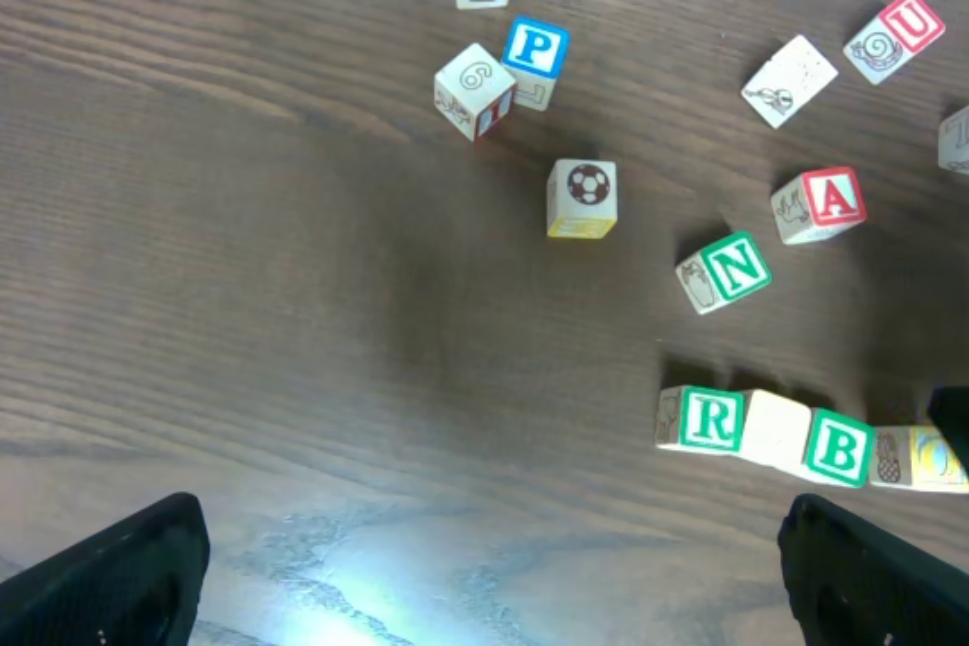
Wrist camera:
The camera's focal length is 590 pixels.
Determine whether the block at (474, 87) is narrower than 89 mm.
Yes.

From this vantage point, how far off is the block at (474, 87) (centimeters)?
About 28.9 cm.

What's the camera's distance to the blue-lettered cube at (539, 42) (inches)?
About 11.7 in.

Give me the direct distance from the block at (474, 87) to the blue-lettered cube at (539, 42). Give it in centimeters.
About 4.3 cm.

